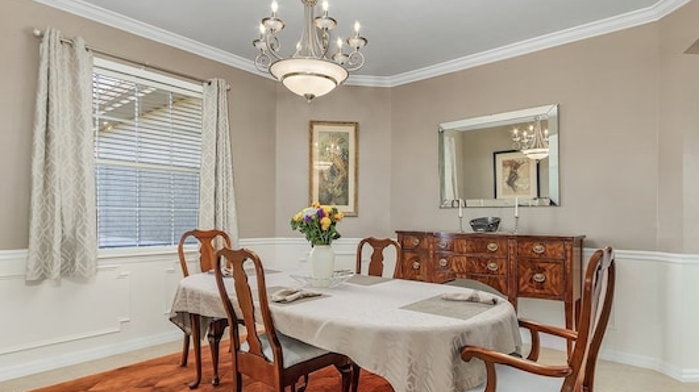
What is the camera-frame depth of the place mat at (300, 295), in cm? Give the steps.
Edge pixels: (269, 295), (326, 295)
Physical span parallel to the image plane ≈ 31.0 cm
Span in the image = 326 − 269 = 57 px
Focal length ≈ 420 px
Depth = focal length × physical span ÷ span in the image = 420 × 31.0 ÷ 57 = 228.4 cm
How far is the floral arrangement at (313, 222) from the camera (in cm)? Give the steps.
Edge pixels: (290, 220), (341, 220)
Physical span parallel to the image plane ≈ 30.1 cm
Span in the image = 341 − 290 = 51 px
Depth = focal length × physical span ÷ span in the image = 420 × 30.1 ÷ 51 = 247.9 cm
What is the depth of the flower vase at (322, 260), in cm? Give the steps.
Edge pixels: (321, 245), (321, 280)
Physical span parallel to the image plane ≈ 20.9 cm
Span in the image = 280 − 245 = 35 px
Depth = focal length × physical span ÷ span in the image = 420 × 20.9 ÷ 35 = 250.8 cm
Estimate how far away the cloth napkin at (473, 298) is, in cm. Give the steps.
Edge pixels: (443, 294), (498, 300)
Physical span parallel to the image plane ≈ 28.1 cm
Span in the image = √((498 − 443)² + (300 − 294)²) = 55 px
Depth = focal length × physical span ÷ span in the image = 420 × 28.1 ÷ 55 = 214.6 cm
